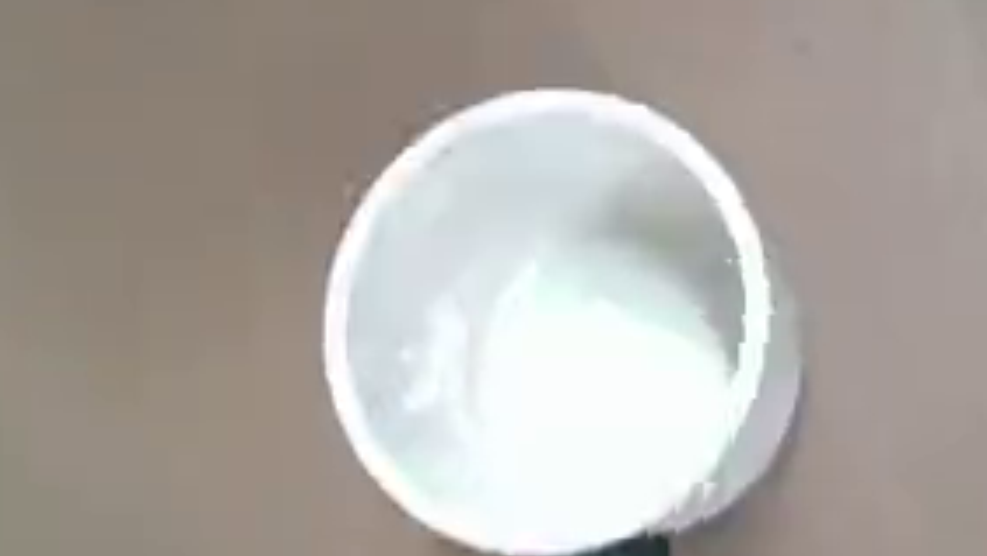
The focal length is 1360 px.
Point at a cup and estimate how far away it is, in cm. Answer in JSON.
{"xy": [561, 319], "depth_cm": 36.0}
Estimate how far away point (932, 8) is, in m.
0.36
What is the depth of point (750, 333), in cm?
26.3
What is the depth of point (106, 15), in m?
0.43
